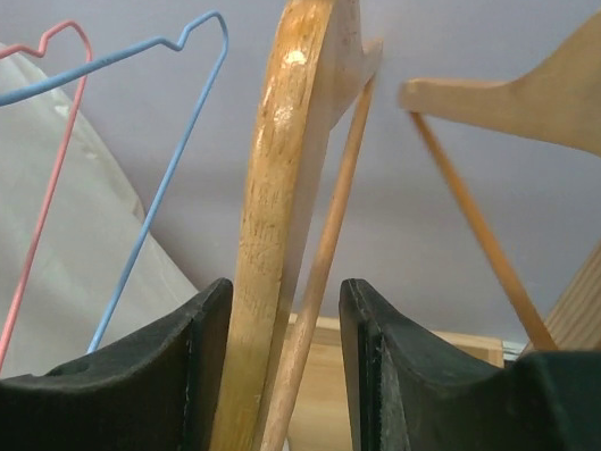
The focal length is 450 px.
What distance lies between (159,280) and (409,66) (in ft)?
1.099

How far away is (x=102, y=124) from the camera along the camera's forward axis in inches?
18.23

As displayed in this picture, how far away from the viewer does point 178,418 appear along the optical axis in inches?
3.50

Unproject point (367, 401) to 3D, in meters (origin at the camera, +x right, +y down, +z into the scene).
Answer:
(0.016, 0.043, 0.106)

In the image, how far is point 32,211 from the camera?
0.353 metres

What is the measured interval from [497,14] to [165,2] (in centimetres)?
24.5

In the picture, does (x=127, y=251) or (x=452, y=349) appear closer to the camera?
(x=452, y=349)

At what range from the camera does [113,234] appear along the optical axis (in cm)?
44.3

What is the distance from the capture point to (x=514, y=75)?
321mm

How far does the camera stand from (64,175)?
0.400 meters

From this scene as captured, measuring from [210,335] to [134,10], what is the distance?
0.336 m

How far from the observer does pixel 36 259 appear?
344 mm

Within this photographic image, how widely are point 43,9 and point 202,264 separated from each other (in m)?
0.333

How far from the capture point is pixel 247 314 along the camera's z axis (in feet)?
0.321

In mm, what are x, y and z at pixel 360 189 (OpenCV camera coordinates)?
(59, -35, 440)

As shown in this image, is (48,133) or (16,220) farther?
(48,133)

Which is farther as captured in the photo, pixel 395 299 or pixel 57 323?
pixel 395 299
